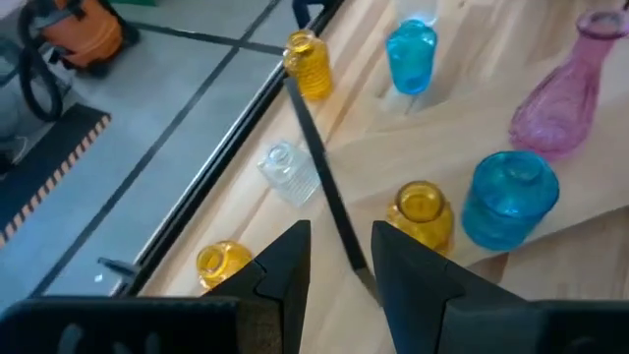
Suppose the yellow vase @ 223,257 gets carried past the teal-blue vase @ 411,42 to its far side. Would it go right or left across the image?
right

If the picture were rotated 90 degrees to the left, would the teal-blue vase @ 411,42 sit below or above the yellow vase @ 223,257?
above

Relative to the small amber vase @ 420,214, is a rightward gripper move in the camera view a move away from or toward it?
toward

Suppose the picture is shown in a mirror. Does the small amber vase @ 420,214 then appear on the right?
no

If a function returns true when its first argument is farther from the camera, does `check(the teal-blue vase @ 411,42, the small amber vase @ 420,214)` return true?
yes

